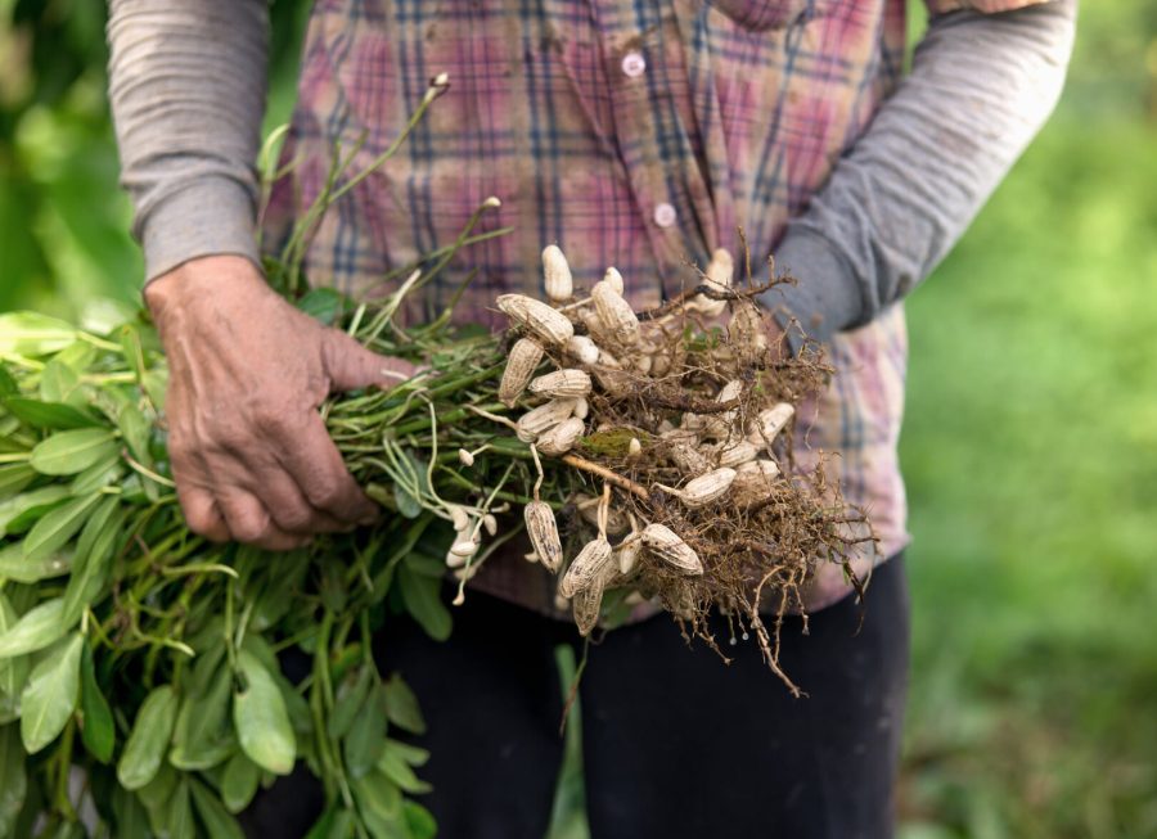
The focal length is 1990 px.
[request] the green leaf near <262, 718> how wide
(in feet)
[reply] About 0.1 ft.
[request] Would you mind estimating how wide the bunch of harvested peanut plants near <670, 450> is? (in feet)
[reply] About 0.9 ft.
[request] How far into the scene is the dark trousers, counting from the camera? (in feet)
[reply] About 4.1 ft.
